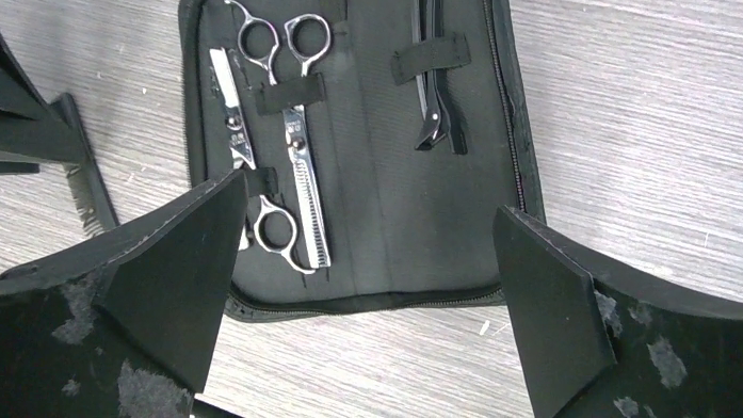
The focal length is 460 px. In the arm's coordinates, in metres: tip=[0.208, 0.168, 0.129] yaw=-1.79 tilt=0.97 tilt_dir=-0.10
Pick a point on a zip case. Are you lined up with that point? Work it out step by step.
Zip case: at (416, 172)
Going straight down, the gripper lands at: (402, 210)
Error right in the picture ≈ 0.009 m
Error up in the picture ≈ 0.020 m
Picture right, in the arm's axes = (cos(yaw), sin(yaw)) = (cos(-1.79), sin(-1.79)) = (-0.217, -0.976)
Picture up, in the arm's axes = (-sin(yaw), cos(yaw)) = (0.976, -0.217)
Move = error right · picture right + error up · picture up = 0.009 · (-0.217, -0.976) + 0.020 · (0.976, -0.217) = (0.018, -0.013) m
Goal = tip + move = (0.208, 0.168) + (0.018, -0.013) = (0.226, 0.155) m
Distance to move = √(0.018² + (-0.013)²) = 0.022 m
Lined up (within 0.02 m)? 0.022 ≥ 0.02, so no
